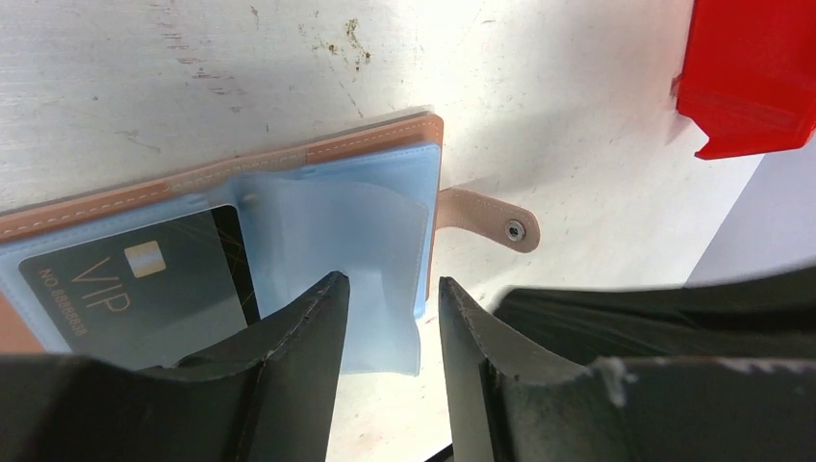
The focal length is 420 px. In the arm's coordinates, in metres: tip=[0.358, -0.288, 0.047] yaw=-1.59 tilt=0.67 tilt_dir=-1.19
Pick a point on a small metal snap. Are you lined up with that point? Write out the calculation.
Small metal snap: at (514, 228)
Where the gripper would land, going straight down: (360, 252)
Gap right in the image ≈ 0.067 m
Gap up in the image ≈ -0.006 m (as if seen from straight overhead; perspective puts the point's pixel above the landing spot)
Image right, in the arm's axes = (cos(yaw), sin(yaw)) = (cos(-1.59), sin(-1.59)) = (-0.019, -1.000)
Image up, in the arm's axes = (-sin(yaw), cos(yaw)) = (1.000, -0.019)
Move = gap right * image right + gap up * image up = 0.067 * (-0.019, -1.000) + (-0.006) * (1.000, -0.019) = (-0.007, -0.067) m
New position = tip + move = (0.358, -0.288) + (-0.007, -0.067) = (0.351, -0.355) m
Length of the move = sqrt((-0.007)^2 + (-0.067)^2) = 0.067 m
Lined up (within 0.02 m)? 0.067 >= 0.02, so no
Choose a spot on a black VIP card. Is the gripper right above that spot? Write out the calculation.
Black VIP card: at (145, 294)
Where the gripper would land, going straight down: (360, 252)
Gap right in the image ≈ -0.071 m
Gap up in the image ≈ 0.014 m (as if seen from straight overhead; perspective puts the point's pixel below the landing spot)
Image right, in the arm's axes = (cos(yaw), sin(yaw)) = (cos(-1.59), sin(-1.59)) = (-0.019, -1.000)
Image up, in the arm's axes = (-sin(yaw), cos(yaw)) = (1.000, -0.019)
Move = gap right * image right + gap up * image up = -0.071 * (-0.019, -1.000) + 0.014 * (1.000, -0.019) = (0.015, 0.071) m
New position = tip + move = (0.358, -0.288) + (0.015, 0.071) = (0.373, -0.217) m
Length of the move = sqrt(0.015^2 + 0.071^2) = 0.073 m
Lined up (within 0.02 m)? 0.073 >= 0.02, so no
